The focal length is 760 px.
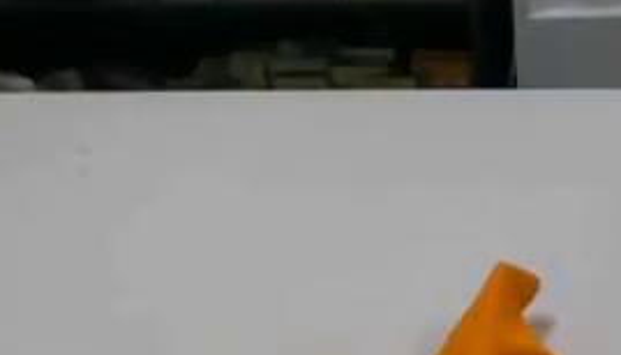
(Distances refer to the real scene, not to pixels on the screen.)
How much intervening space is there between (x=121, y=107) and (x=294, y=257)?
0.196 meters

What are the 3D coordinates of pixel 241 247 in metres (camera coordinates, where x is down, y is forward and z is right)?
(0.030, 0.326, -0.027)

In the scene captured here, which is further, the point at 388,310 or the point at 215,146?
the point at 215,146

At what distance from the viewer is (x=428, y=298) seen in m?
0.275

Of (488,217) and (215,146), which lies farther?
(215,146)

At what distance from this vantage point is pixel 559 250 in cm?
28.0

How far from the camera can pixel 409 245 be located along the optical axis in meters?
0.302

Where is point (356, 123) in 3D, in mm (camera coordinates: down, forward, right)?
(-27, 396, 25)

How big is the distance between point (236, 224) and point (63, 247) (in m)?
0.076

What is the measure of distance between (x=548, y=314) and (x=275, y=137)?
19.0cm

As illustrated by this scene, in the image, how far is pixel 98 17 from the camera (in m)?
1.773

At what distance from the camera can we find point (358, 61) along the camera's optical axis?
6.001 ft

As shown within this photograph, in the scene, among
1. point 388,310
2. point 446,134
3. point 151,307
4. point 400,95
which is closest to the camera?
point 388,310

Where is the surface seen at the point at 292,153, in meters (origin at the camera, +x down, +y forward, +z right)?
(-0.011, 0.385, -0.007)

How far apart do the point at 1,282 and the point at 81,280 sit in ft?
0.118

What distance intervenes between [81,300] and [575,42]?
1206 millimetres

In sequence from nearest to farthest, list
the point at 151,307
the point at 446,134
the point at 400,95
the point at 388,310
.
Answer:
1. the point at 388,310
2. the point at 151,307
3. the point at 446,134
4. the point at 400,95

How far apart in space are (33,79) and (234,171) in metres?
1.888

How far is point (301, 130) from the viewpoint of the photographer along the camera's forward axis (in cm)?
40.1

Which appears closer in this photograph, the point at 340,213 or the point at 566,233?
the point at 566,233

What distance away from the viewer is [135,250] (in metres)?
0.343

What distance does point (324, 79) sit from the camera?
5.985 ft

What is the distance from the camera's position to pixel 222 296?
302mm
